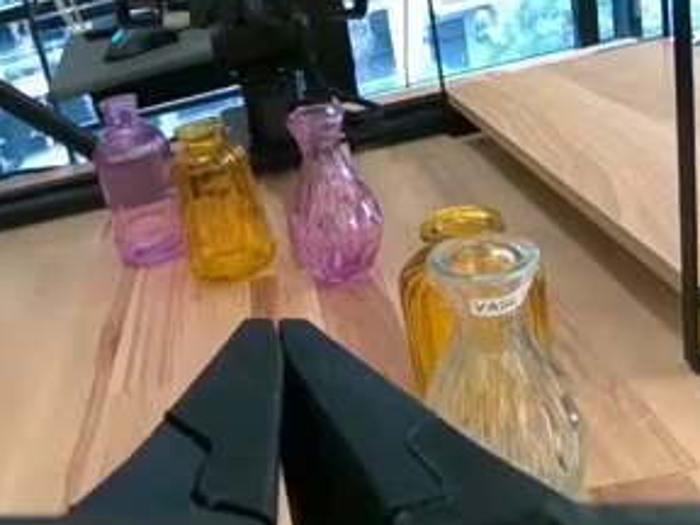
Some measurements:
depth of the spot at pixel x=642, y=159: 502mm
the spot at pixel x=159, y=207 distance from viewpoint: 582mm
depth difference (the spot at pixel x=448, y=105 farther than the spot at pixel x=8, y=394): 302mm
